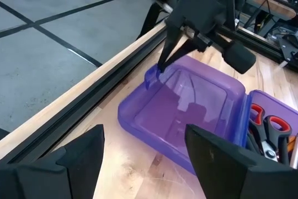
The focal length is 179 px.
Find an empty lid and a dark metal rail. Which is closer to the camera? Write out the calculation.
Empty lid: at (184, 111), depth ≈ 26.9 cm
Dark metal rail: at (91, 94), depth ≈ 22.8 cm
Comparison: 22.8 < 26.9
Closer to the camera: dark metal rail
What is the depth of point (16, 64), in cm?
137.2
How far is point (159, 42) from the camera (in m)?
0.373
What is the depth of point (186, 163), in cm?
19.6
